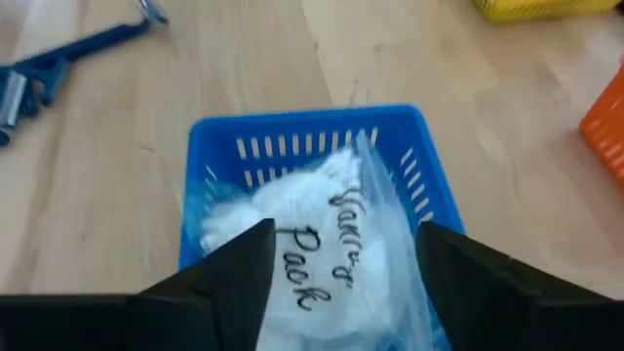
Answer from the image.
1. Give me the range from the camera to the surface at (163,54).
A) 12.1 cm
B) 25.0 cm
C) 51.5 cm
B
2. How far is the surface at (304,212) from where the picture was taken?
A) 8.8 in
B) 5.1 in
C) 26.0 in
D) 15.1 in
B
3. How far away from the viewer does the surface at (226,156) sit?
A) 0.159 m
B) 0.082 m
A
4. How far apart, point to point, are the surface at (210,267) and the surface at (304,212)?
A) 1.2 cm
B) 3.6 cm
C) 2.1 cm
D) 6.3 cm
D
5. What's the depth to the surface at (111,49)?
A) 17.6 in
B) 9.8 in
B
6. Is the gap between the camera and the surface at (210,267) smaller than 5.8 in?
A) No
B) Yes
B
